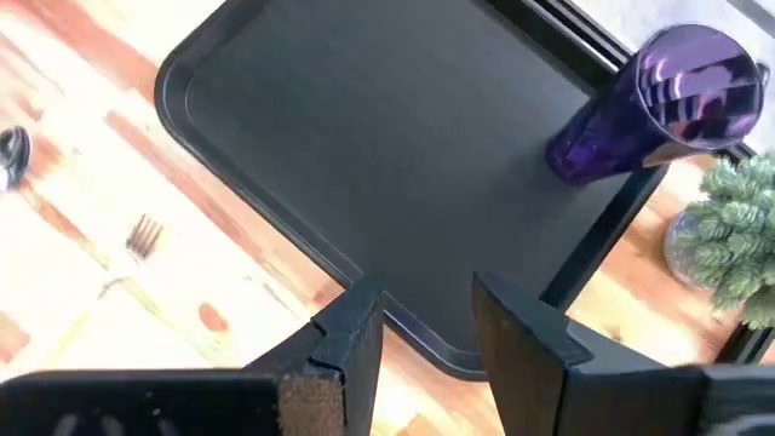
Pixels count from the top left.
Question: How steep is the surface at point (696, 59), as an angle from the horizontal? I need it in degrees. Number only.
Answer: 78

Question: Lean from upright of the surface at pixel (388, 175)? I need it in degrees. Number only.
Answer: 90

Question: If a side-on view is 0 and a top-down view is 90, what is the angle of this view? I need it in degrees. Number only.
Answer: 81

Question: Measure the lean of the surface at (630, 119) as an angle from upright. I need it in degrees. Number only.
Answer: 7

